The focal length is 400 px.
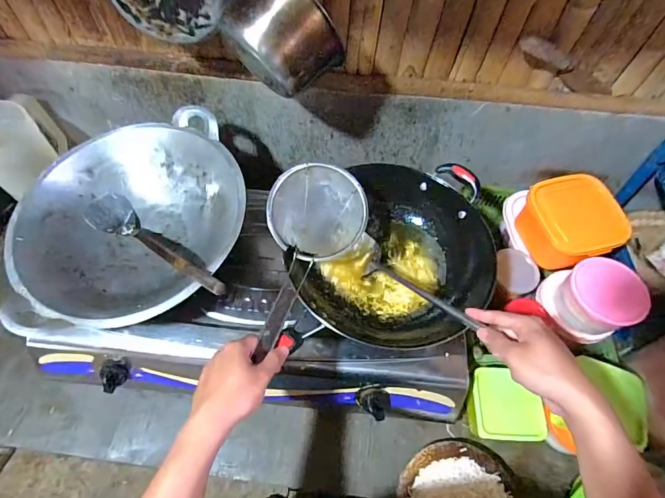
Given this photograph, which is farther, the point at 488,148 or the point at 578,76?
the point at 488,148

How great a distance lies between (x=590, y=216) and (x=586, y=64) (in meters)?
0.25

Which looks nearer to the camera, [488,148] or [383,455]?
[383,455]

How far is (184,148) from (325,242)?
311 mm

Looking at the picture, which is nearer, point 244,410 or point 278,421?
point 244,410

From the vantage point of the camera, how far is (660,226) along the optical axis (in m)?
0.85

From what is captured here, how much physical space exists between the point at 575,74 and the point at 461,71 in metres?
0.18

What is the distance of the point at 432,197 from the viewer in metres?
0.68

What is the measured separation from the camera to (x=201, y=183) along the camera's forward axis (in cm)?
68.8

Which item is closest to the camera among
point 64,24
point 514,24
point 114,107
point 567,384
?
point 567,384

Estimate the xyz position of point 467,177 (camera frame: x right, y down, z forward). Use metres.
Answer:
(0.219, -0.117, 0.648)

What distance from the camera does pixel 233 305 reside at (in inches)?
25.82

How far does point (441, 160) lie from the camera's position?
32.10 inches

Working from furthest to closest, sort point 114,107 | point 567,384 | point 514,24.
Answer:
point 114,107
point 514,24
point 567,384

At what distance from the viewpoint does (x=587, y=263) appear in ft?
2.12

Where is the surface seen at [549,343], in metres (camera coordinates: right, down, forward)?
(0.221, 0.097, 0.416)

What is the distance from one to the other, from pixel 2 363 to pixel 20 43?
57.3cm

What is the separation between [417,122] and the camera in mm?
746

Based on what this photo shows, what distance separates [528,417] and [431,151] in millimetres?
501

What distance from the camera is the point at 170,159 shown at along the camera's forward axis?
701 mm

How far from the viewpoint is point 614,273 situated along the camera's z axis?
0.64 meters

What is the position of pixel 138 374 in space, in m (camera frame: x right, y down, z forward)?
(-0.315, 0.202, 0.639)

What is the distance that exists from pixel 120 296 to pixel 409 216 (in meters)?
0.49
